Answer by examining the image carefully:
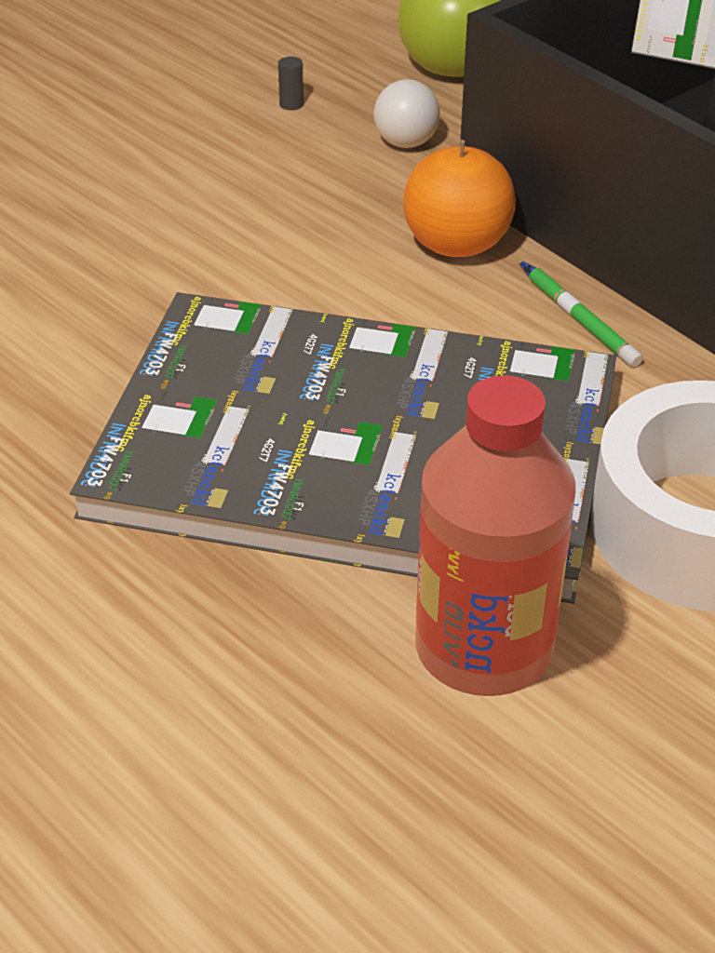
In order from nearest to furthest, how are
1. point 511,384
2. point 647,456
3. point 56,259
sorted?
point 511,384 → point 647,456 → point 56,259

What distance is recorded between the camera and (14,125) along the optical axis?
101.9cm

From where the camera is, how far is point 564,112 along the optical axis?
2.792ft

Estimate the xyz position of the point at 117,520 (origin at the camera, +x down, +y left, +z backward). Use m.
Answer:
(0.022, 0.117, -0.744)

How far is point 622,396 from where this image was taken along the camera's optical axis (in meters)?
0.82

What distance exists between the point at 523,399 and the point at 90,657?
23.3 cm

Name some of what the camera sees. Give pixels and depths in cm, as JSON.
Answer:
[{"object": "bottle", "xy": [493, 544], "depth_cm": 60.4}, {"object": "cap", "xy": [290, 83], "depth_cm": 102.0}]

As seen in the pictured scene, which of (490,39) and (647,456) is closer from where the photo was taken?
(647,456)

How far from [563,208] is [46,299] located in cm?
30.4

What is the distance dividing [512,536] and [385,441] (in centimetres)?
17.5

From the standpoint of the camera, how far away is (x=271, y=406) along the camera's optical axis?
0.78 m

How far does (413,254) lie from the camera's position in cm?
91.1

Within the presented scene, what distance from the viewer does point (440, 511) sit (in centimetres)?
60.9

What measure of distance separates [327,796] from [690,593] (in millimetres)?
195

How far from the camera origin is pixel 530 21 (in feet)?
2.96

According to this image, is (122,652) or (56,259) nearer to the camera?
(122,652)

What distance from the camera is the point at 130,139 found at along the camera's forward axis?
1.01 meters

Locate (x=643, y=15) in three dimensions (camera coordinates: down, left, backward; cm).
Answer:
(-25.6, -15.9, -84.8)
